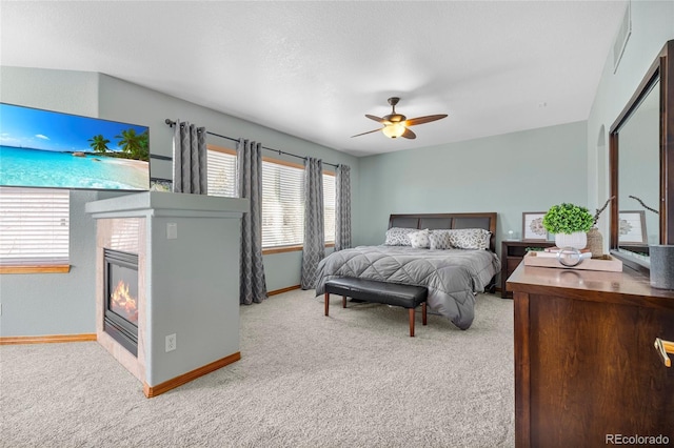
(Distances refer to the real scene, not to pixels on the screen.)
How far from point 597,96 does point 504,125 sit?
4.42ft

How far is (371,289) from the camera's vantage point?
329 cm

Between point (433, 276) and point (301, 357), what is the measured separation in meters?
1.59

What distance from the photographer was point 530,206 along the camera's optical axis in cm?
492

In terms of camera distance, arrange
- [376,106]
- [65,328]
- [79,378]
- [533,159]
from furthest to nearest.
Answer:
[533,159]
[376,106]
[65,328]
[79,378]

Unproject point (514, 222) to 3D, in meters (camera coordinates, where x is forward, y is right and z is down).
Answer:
(5.06, 2.91, -0.03)

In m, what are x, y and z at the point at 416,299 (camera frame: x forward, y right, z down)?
(3.03, 0.78, 0.74)

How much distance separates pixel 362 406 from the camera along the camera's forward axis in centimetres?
190

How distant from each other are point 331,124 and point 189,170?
207 cm

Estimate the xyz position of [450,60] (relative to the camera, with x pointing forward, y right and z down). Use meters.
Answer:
(2.76, 1.01, -1.46)

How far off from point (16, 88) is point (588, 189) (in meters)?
6.72

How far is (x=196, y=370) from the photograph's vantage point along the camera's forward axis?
2246mm

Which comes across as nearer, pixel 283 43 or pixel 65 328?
pixel 283 43

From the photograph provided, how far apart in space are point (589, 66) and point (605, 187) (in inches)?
44.8

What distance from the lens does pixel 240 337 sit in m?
3.06

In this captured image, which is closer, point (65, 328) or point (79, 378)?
point (79, 378)

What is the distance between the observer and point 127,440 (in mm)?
1614

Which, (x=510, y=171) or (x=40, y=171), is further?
(x=510, y=171)

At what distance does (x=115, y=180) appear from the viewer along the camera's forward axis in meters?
2.87

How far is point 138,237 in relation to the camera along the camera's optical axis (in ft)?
7.17

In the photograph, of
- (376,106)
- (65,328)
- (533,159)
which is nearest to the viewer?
(65,328)

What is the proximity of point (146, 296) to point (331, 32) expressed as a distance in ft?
7.61

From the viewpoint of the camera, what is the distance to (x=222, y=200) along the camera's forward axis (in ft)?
7.81
